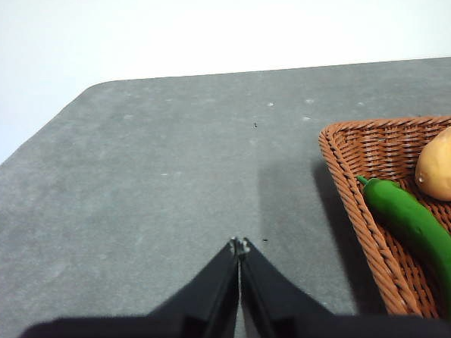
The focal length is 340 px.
fingertips nearer the green chilli pepper at [409, 221] or the wicker basket at [380, 148] = The green chilli pepper
fingertips to the potato at [446, 164] = 229 millimeters
